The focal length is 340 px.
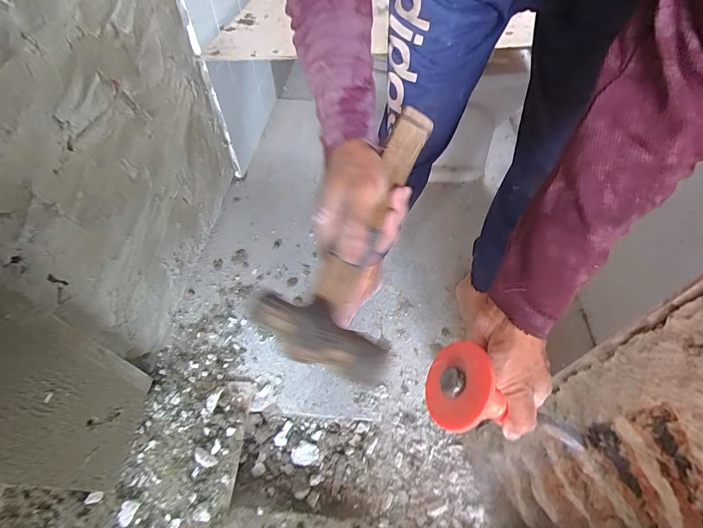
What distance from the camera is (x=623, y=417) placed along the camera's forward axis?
315 mm

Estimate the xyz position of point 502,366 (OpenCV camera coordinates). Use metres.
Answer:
(0.133, 0.090, 0.301)

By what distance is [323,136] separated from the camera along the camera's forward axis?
30.9 cm

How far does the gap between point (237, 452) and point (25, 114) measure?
64.9 centimetres

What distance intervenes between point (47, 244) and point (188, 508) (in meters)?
0.502

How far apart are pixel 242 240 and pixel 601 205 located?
35.91 inches

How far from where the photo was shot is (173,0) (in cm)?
75.7

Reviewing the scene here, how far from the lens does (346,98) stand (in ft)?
0.999

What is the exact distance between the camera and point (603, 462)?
1.139 feet

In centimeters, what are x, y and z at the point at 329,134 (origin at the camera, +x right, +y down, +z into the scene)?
(-2.0, -11.5, 30.5)

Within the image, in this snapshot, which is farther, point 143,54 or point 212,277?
point 212,277

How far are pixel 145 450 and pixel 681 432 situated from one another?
31.77 inches

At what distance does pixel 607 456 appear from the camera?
341mm

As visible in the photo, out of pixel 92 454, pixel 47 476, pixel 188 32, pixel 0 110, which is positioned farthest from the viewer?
pixel 188 32

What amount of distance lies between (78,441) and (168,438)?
0.169 metres

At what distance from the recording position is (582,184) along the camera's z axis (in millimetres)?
266

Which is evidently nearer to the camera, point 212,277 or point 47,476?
point 47,476

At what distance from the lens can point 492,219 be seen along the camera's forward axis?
2.215ft

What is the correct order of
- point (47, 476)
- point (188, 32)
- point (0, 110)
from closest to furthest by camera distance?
point (0, 110) → point (47, 476) → point (188, 32)

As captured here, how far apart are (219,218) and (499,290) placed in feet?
2.989

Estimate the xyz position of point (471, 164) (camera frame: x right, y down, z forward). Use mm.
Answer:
(411, -343, 1171)

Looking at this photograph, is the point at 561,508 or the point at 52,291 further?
the point at 52,291

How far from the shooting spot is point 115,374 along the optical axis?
618 mm
